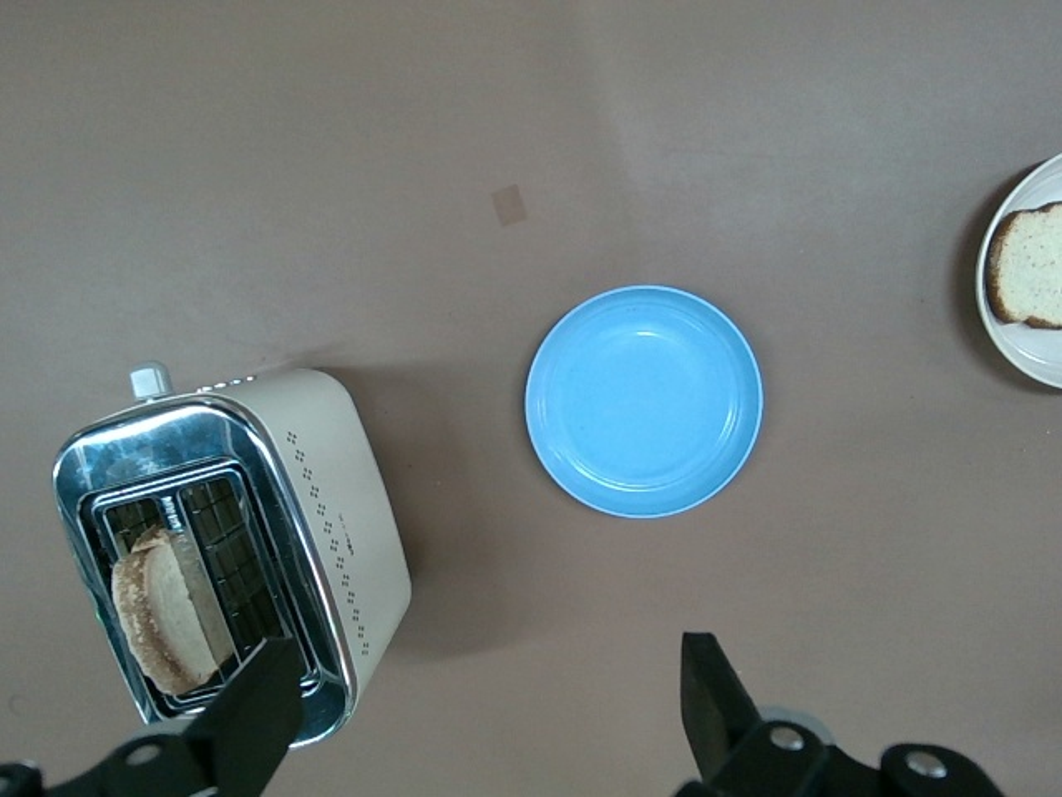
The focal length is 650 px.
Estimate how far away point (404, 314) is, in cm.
56.4
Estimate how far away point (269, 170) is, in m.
0.550
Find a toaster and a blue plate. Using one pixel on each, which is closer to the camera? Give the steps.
Toaster: at (342, 498), depth ≈ 47.8 cm
Blue plate: at (644, 399), depth ≈ 55.9 cm
Comparison: 47.8 < 55.9
Closer: toaster
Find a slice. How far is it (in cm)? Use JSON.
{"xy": [1032, 268], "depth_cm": 52.1}
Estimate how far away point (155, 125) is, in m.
0.547
